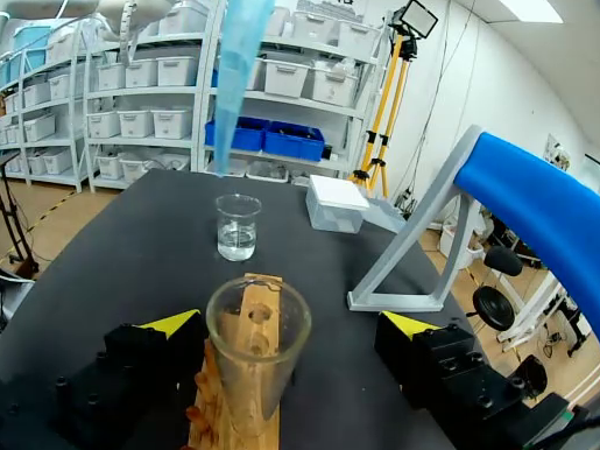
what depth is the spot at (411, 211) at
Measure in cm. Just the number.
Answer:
257.2
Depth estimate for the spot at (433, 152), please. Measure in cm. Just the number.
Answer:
226.4
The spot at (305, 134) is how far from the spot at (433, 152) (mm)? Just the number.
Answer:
1407
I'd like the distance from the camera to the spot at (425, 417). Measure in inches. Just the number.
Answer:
7.2
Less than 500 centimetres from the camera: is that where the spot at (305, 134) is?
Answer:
Yes.
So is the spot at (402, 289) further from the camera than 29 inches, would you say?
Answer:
No.
